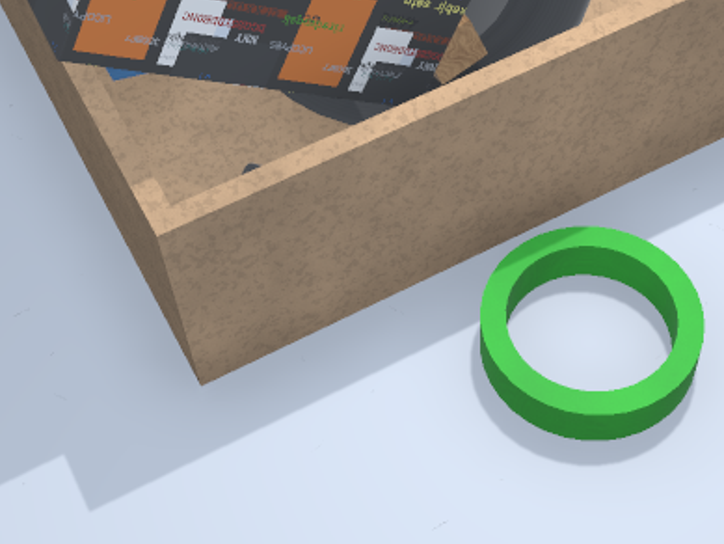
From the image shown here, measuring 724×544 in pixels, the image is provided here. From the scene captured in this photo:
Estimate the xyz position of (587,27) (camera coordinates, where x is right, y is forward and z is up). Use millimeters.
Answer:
(96, 614, 105)

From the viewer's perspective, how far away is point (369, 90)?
61.4 cm

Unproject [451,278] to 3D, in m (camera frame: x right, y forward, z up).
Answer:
(0.043, 0.690, -0.003)

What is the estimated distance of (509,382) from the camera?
63.4cm

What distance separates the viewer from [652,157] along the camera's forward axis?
2.324ft

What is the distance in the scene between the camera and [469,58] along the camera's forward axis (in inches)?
27.68

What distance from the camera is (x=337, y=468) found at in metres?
0.639

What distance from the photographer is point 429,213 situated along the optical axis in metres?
0.648

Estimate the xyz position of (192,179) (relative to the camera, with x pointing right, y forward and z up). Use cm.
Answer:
(-8.6, 72.8, 4.7)

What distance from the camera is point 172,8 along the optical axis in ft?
1.781

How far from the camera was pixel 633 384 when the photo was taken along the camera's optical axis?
626 mm

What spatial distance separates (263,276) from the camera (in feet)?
2.042
